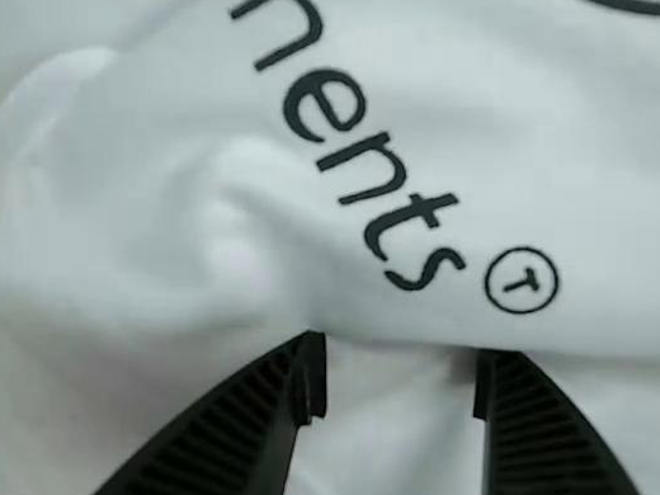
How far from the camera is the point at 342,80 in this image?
0.110 m

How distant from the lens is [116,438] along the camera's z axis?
0.438ft

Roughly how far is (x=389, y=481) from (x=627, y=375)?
61 millimetres

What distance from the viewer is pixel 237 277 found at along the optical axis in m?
0.123

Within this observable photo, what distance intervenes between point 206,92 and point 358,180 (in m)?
0.034

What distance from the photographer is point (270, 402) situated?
0.107m

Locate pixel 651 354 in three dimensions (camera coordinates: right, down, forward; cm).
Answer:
(6.9, 2.3, 12.0)

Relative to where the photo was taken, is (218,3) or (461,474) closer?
(218,3)

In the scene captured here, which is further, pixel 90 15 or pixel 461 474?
pixel 461 474

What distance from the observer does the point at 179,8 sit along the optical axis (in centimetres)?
10.9

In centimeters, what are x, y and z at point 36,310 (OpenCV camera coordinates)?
(-6.3, 1.4, 12.6)

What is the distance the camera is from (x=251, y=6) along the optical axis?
0.353 ft

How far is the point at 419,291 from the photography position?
12.1cm

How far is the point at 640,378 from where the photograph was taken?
124 millimetres

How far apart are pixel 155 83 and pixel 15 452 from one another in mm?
92

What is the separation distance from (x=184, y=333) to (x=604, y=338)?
0.296ft

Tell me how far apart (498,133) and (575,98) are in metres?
0.015

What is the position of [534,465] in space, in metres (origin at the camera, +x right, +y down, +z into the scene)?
(0.032, 0.034, 0.087)

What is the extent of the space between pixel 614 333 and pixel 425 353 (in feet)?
0.132

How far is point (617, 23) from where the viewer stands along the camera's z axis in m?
0.102
